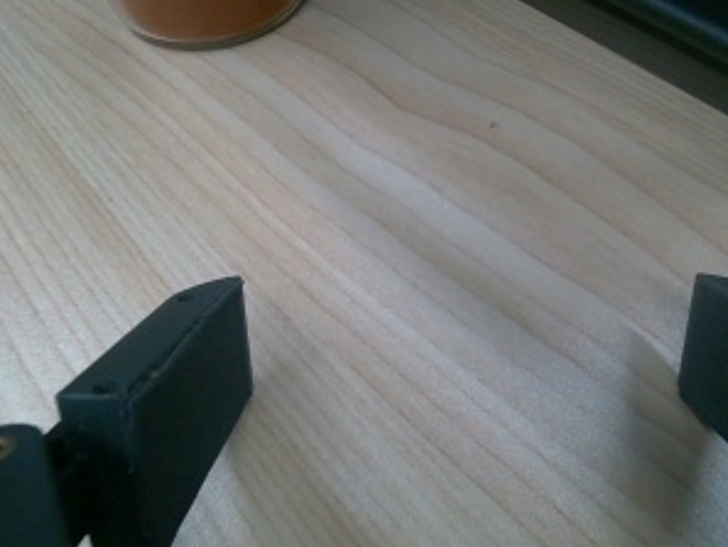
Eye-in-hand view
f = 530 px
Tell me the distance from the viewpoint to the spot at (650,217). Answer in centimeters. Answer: 10.0
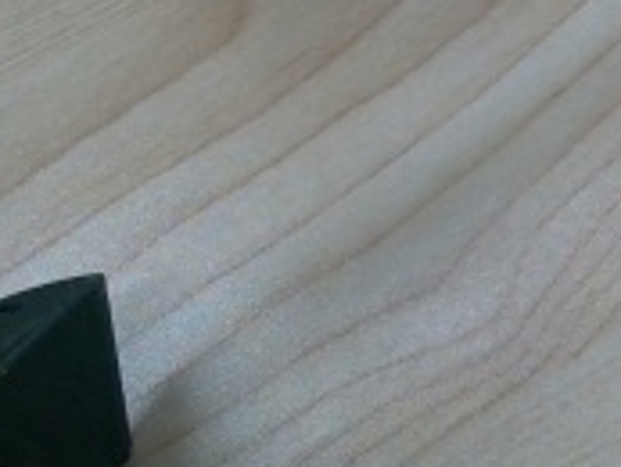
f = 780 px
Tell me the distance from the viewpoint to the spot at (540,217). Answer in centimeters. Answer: 10.9
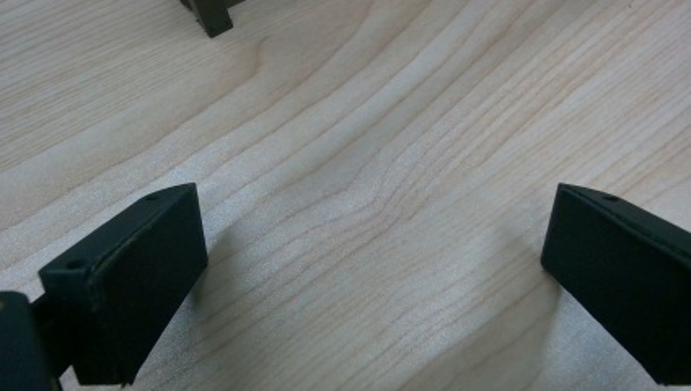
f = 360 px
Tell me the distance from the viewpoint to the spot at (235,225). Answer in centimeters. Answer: 10.2
